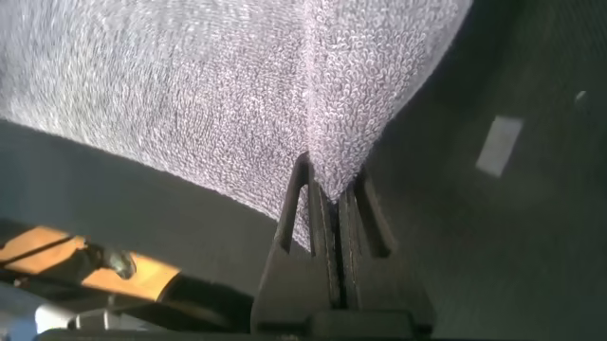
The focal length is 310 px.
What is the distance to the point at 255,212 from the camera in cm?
23.2

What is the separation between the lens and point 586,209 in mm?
163

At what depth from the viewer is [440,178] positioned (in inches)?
7.09

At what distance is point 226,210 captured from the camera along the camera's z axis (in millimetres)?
239

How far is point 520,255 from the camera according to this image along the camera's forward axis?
0.183m

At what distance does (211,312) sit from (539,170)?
0.371 m

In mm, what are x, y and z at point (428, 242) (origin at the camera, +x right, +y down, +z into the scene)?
(82, 44, 198)

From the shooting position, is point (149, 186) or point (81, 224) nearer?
point (149, 186)

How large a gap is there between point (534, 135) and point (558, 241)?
66 millimetres

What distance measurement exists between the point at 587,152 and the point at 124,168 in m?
0.310

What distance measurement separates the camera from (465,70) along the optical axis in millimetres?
154

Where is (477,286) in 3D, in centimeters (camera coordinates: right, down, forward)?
(11.5, 7.4, 20.0)

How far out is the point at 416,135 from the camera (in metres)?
0.174

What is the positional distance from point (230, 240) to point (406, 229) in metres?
0.135

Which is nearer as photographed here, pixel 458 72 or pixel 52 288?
pixel 458 72

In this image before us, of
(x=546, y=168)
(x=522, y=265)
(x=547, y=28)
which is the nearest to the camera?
(x=547, y=28)

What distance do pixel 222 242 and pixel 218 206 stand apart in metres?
0.033

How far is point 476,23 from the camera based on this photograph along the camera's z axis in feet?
0.476

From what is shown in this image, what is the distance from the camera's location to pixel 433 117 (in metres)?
0.168

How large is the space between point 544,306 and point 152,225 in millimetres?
299

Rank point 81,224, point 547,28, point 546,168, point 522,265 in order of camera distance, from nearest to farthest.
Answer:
point 547,28 < point 546,168 < point 522,265 < point 81,224

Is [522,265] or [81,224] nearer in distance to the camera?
[522,265]

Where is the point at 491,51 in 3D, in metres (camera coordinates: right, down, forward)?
(0.092, -0.059, 0.148)
